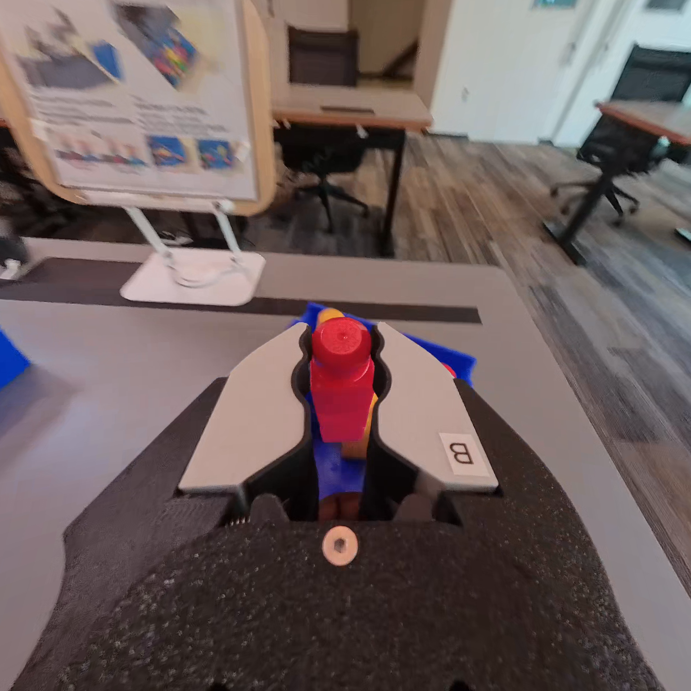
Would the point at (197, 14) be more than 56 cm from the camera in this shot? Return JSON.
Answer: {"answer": false}
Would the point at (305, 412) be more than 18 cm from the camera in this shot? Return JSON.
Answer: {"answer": false}
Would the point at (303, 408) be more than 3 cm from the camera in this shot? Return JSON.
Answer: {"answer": true}
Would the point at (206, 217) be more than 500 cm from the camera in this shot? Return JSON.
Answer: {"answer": false}
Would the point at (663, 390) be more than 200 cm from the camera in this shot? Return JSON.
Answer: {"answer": false}
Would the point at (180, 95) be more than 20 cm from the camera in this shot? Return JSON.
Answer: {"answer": true}
